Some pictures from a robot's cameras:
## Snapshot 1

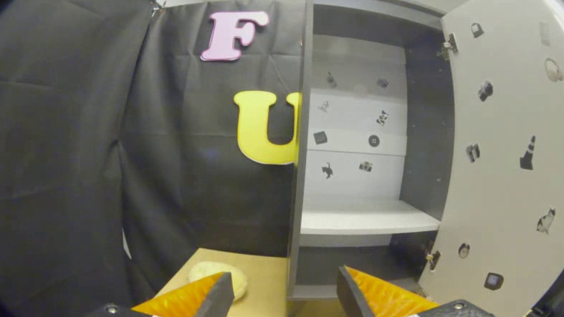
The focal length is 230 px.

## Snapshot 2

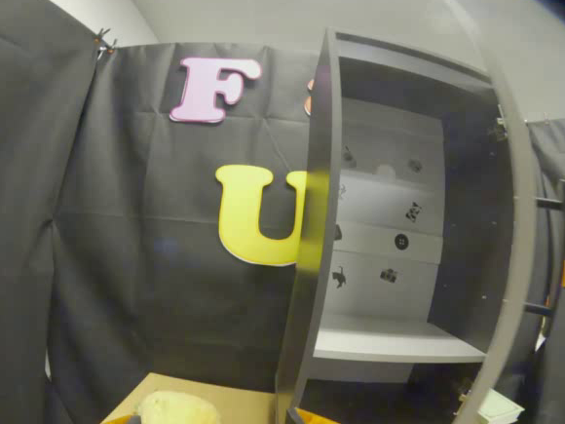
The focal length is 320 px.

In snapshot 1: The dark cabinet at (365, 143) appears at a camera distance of 735 millimetres.
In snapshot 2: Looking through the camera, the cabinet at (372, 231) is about 776 millimetres away.
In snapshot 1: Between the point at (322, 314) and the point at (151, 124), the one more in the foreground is the point at (322, 314).
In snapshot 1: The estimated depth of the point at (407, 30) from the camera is 483 millimetres.
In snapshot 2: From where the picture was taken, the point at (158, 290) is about 814 millimetres away.
